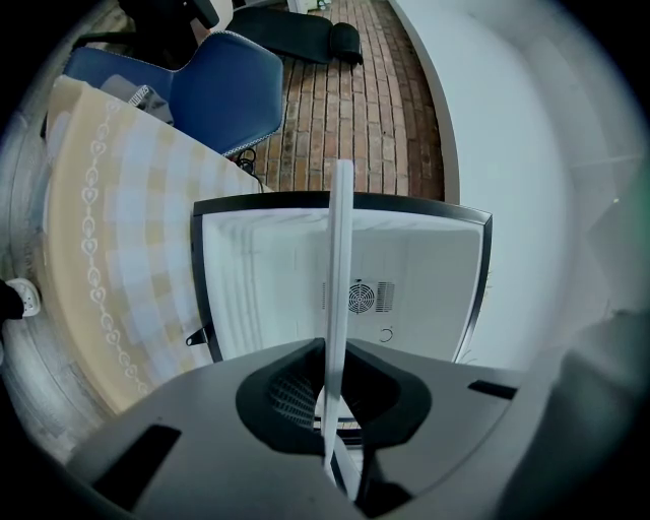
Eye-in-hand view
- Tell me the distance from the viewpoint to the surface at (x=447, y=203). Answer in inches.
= 6.7
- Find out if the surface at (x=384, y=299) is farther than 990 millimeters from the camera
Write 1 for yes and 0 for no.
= 0
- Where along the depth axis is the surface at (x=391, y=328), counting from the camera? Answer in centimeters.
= 42.2
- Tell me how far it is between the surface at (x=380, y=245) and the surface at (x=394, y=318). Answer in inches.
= 8.7
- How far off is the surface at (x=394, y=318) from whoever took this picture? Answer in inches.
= 16.4
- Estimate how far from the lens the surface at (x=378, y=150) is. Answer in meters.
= 0.550
